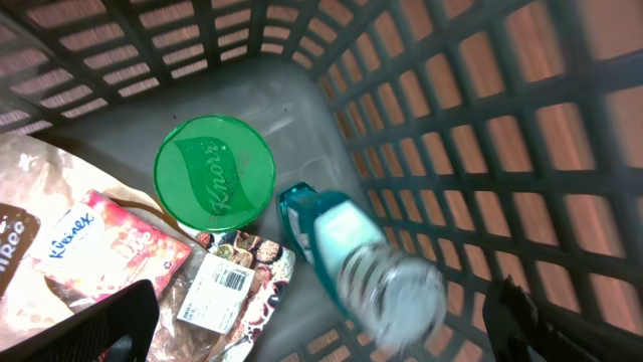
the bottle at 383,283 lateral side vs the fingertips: Right
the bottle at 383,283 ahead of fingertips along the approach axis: 1.4 cm
